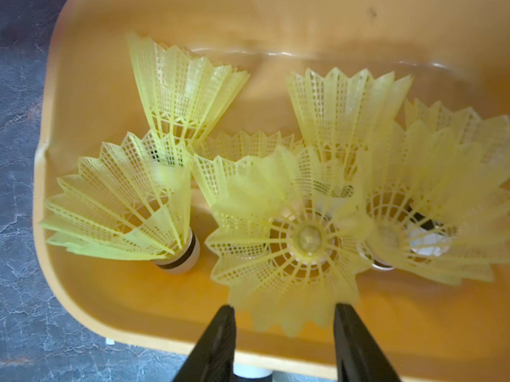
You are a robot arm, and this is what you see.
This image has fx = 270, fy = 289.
how far ahead along the gripper direction is the shuttlecock at (189, 90)
Measure in m. Roughly is fine.

0.07

I'm trying to aim at the shuttlecock at (189, 90) — tell me the sideways and up/down shift. Measure in m. Roughly is fine. Use signs: + is right and up.

(-0.05, 0.06)

Quick one: lateral offset from the jaws to the shallow orange-yellow plastic storage box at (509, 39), in m? Roughly is fine. Positive means right.

0.11

